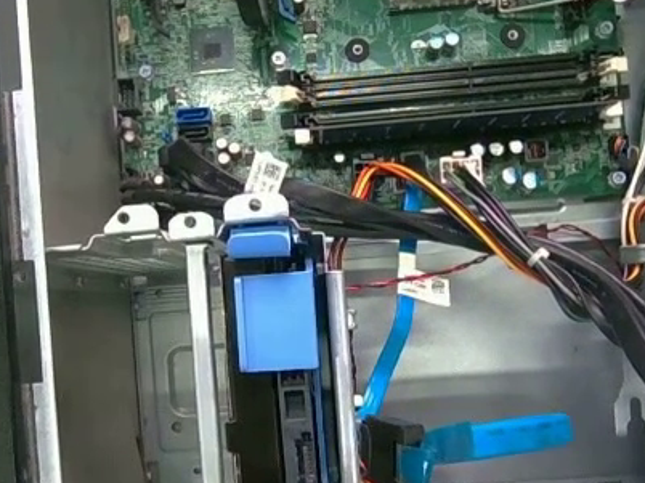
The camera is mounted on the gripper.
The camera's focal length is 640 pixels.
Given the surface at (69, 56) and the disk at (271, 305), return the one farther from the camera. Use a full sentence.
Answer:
Measured from the camera, the farther of the surface at (69, 56) and the disk at (271, 305) is the surface at (69, 56).
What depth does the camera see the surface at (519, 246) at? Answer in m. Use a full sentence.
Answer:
The z-distance from the camera to the surface at (519, 246) is 0.255 m.
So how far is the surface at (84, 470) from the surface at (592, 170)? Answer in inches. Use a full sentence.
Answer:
The 3D distance between the surface at (84, 470) and the surface at (592, 170) comes to 10.3 in.
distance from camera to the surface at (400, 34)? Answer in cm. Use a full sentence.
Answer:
From where the picture was taken, the surface at (400, 34) is about 32.1 cm away.
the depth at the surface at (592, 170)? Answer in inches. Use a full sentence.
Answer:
The estimated depth of the surface at (592, 170) from the camera is 12.4 in.
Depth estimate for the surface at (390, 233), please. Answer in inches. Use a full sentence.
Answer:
The camera sees the surface at (390, 233) at a depth of 10.2 in.
